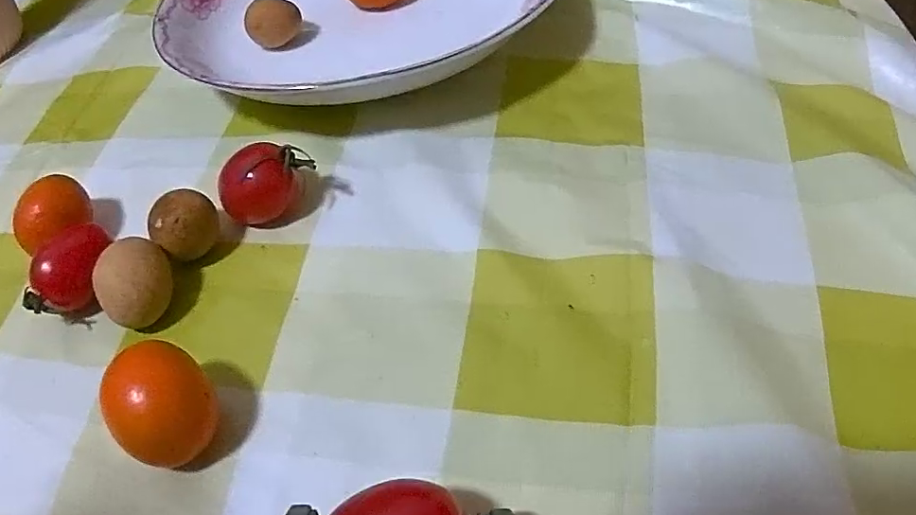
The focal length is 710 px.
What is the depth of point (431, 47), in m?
0.276
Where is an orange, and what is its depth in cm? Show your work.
Location: (161, 415)
Edges: (113, 359), (204, 450)
Apparent size = sqrt((204 - 113)**2 + (450 - 359)**2) = 129 px
Physical size ~ 3.5 cm
Distance from the camera = focal length * physical size / apparent size = 710 * 3.5 / 129 = 19.3 cm
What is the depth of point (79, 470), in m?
0.197
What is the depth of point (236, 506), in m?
0.186
